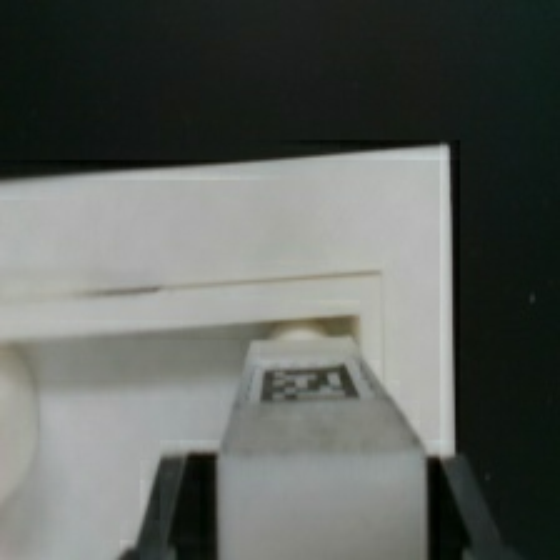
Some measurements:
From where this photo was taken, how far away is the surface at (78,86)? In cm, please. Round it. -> Around 15 cm.
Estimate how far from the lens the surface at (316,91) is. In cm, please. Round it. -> 15 cm.
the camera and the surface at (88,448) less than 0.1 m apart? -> nope
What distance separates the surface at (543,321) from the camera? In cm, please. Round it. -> The camera is 15 cm from the surface at (543,321).
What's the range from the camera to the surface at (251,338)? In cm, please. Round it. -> About 14 cm.
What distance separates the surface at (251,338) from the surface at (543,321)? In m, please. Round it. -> I get 0.11 m.
